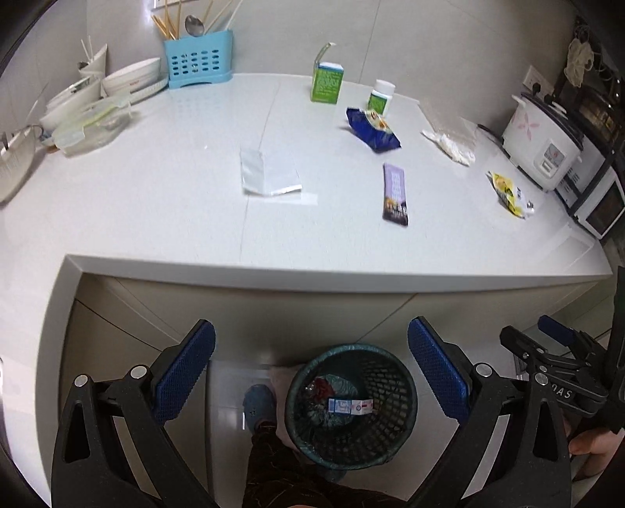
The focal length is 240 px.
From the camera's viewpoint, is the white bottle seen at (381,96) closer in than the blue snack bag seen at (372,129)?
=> no
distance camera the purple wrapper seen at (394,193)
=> 24.2 cm
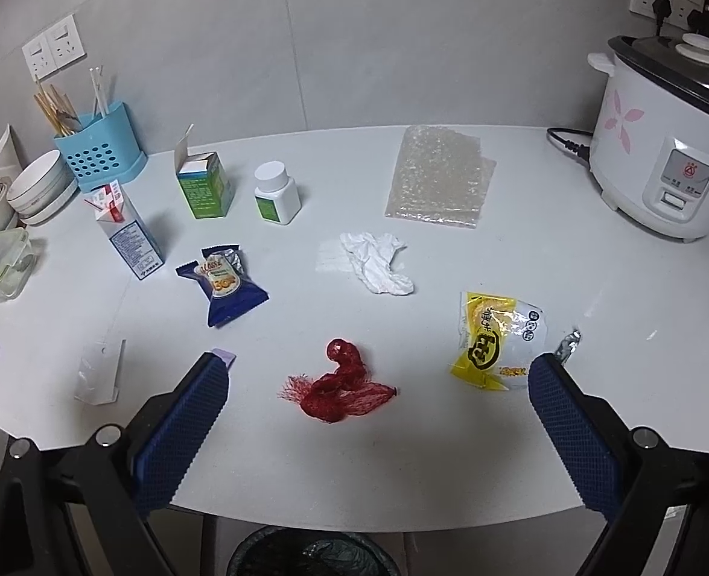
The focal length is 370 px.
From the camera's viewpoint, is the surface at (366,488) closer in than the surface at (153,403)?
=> no
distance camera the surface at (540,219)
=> 40.0 cm
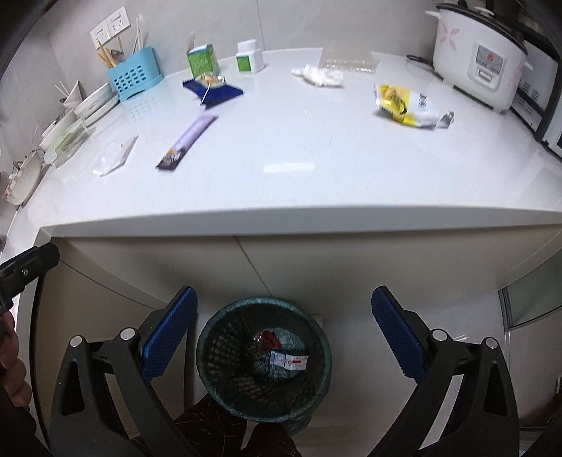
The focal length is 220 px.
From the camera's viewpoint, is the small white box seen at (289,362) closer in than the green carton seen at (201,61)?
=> no
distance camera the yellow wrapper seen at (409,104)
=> 20.8 cm
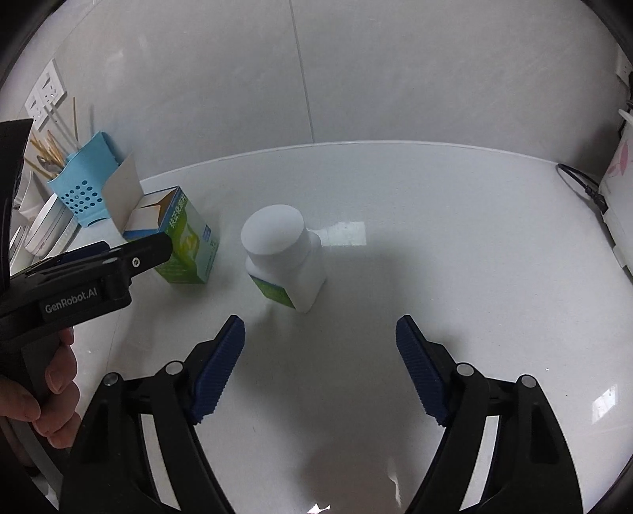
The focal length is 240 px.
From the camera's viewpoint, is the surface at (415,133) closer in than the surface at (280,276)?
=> no
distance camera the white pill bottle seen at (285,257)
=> 12.4 cm
